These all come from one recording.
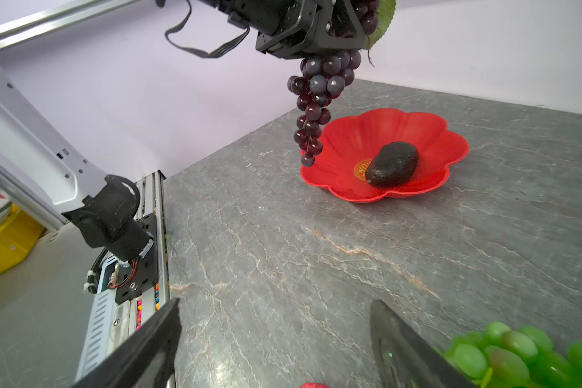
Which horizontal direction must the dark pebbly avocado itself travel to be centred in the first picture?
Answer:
left
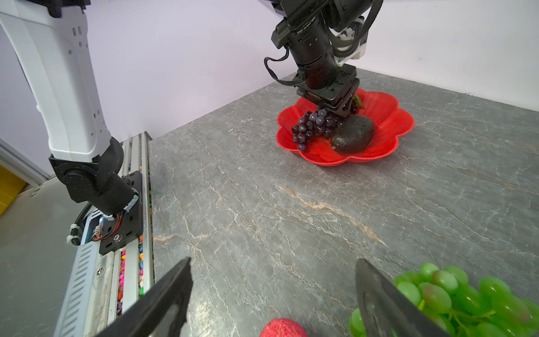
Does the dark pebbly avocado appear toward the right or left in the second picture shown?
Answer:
right
